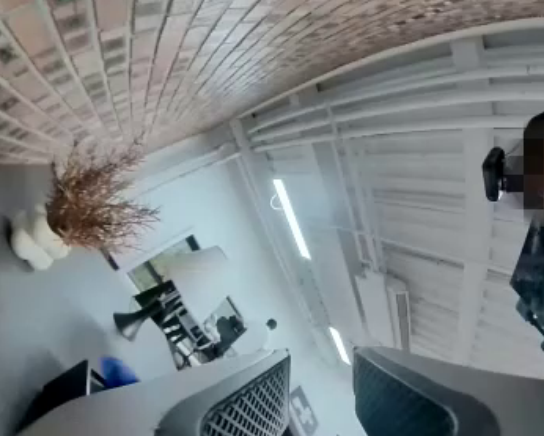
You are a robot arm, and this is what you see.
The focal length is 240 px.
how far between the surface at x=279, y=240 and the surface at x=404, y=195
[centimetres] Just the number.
228.4

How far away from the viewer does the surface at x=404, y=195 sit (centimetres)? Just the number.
215.5

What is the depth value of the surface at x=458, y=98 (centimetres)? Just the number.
102.7

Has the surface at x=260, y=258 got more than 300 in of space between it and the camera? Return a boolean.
False

